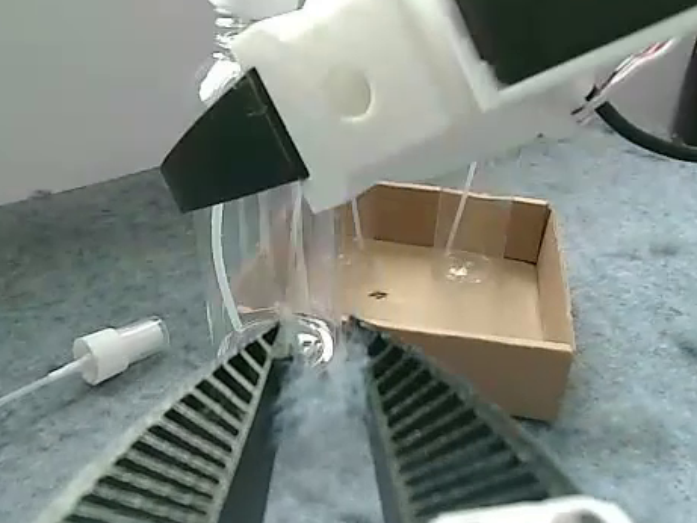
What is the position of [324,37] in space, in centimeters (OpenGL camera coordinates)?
(-0.4, 4.0, -12.0)

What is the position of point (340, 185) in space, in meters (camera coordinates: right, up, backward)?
(-0.001, 0.015, -0.133)

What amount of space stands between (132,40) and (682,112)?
0.922m

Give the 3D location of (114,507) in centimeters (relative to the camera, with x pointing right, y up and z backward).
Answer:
(-3.0, -3.1, -8.7)

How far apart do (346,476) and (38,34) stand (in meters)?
0.347

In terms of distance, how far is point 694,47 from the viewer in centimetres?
102.8

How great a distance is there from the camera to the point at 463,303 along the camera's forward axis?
0.392 m

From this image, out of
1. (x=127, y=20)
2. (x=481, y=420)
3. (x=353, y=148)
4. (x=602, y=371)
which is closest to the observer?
(x=481, y=420)

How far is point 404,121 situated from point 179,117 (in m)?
0.449

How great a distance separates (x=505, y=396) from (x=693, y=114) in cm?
95.4

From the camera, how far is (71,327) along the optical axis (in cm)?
35.9

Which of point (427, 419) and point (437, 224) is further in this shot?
point (437, 224)

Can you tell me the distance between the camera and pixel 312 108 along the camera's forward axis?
0.128 meters

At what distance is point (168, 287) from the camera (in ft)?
1.289

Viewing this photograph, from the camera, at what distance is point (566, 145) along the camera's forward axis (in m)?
0.617

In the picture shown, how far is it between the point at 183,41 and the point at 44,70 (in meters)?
0.106

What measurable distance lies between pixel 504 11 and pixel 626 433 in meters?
0.260

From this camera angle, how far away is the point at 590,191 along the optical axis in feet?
1.758

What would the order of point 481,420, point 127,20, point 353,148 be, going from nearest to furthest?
1. point 481,420
2. point 353,148
3. point 127,20

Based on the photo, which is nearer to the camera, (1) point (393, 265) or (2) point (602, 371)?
(2) point (602, 371)

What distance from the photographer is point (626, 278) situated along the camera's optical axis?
0.428m

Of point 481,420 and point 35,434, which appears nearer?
point 481,420

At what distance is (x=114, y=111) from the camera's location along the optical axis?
19.44 inches
